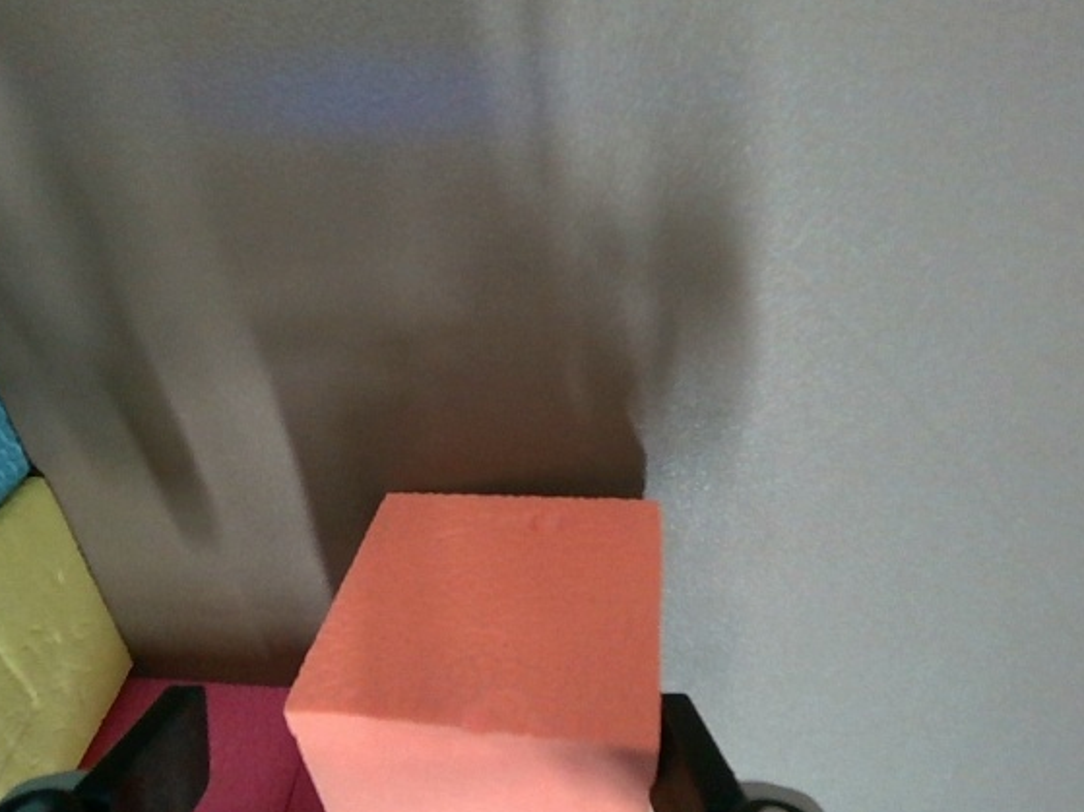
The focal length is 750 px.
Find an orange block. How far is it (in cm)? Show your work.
Position in the image: (474, 708)
Opposite edges: (290, 697), (658, 701)
Size in pixels = sqrt((658 - 290)**2 + (701 - 697)**2) = 368 px
Physical size ~ 5.9 cm
Depth = focal length * physical size / size in pixels = 750 * 5.9 / 368 = 12.0 cm
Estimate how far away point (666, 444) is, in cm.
15.4
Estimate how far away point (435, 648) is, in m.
0.128
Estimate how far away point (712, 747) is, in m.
0.128
